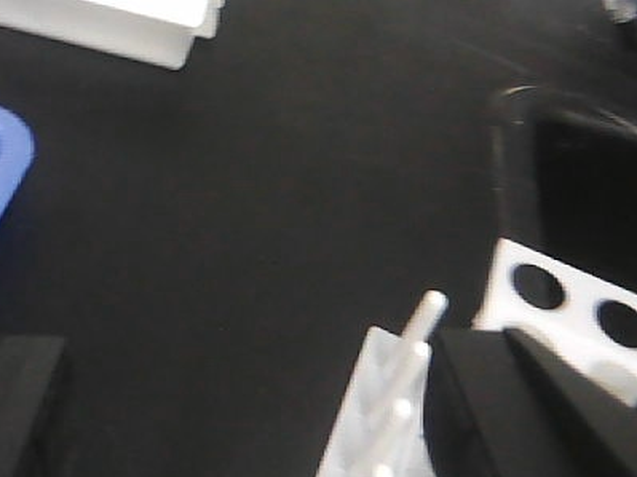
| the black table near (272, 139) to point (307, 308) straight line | 0.12 m |
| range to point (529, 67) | 0.58 m |
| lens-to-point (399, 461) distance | 0.29 m |
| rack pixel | (578, 313) |
